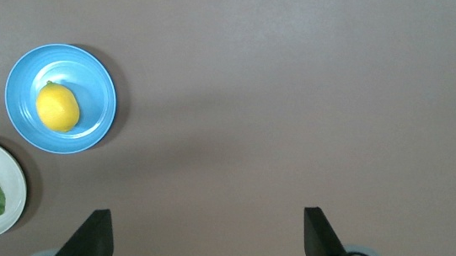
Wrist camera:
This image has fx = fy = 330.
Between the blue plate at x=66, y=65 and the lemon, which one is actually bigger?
the blue plate
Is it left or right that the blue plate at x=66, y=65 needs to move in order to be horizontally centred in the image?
right
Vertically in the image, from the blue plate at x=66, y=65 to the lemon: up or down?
down
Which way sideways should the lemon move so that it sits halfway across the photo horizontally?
right
